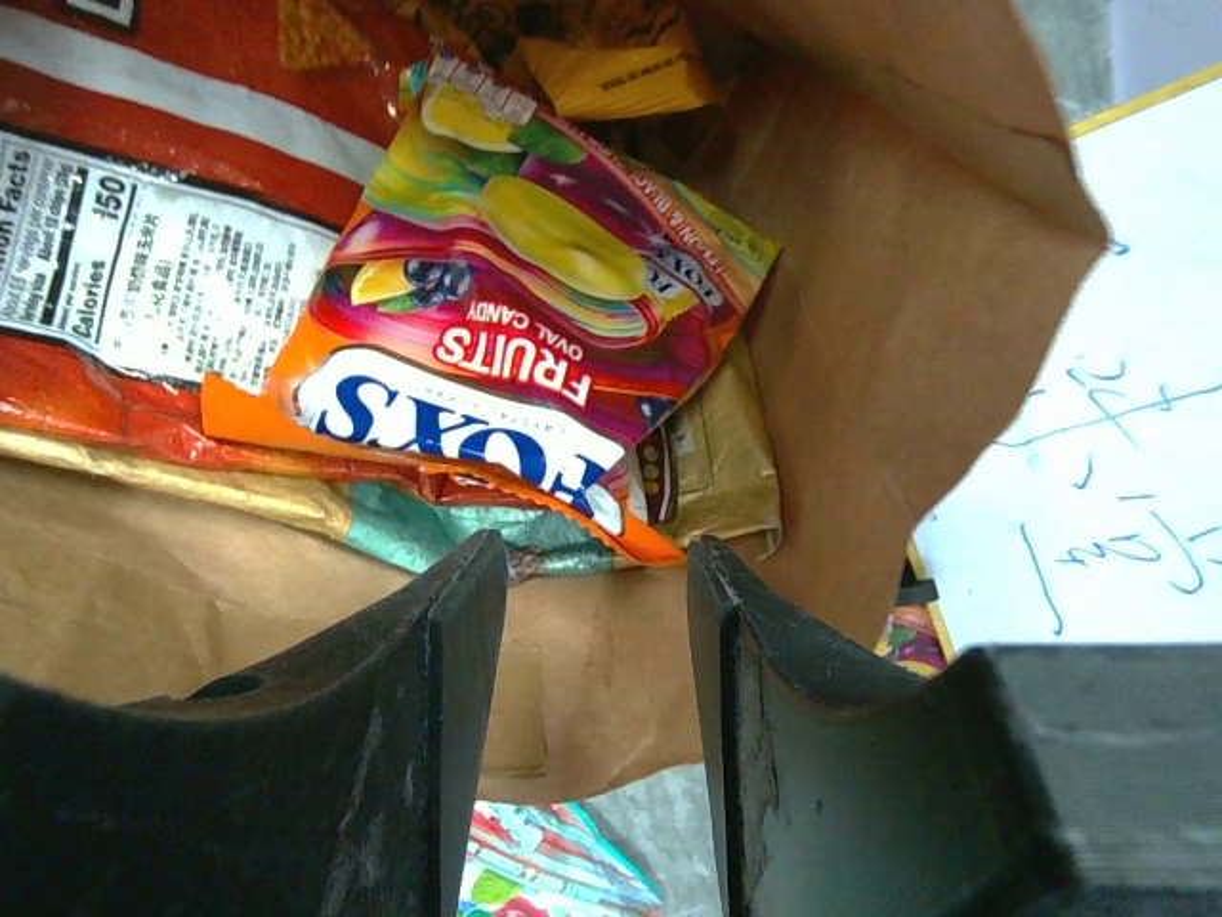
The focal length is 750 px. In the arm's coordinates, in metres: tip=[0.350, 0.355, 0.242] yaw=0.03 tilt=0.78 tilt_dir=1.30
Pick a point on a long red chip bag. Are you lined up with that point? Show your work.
Long red chip bag: at (136, 230)
Where the gripper would land if it went straight down: (564, 495)
Error right in the image: about -0.103 m
Error up in the image: about 0.067 m
Image right, in the arm's axes = (cos(yaw), sin(yaw)) = (cos(0.03), sin(0.03)) = (1.000, 0.030)
Image up, in the arm's axes = (-sin(yaw), cos(yaw)) = (-0.030, 1.000)
Move = error right * image right + error up * image up = -0.103 * (1.000, 0.030) + 0.067 * (-0.030, 1.000) = (-0.105, 0.064) m
Goal = tip + move = (0.350, 0.355) + (-0.105, 0.064) = (0.245, 0.419) m
Length of the move = sqrt((-0.105)^2 + 0.064^2) = 0.123 m
Lined up (within 0.02 m)? 0.123 >= 0.02, so no
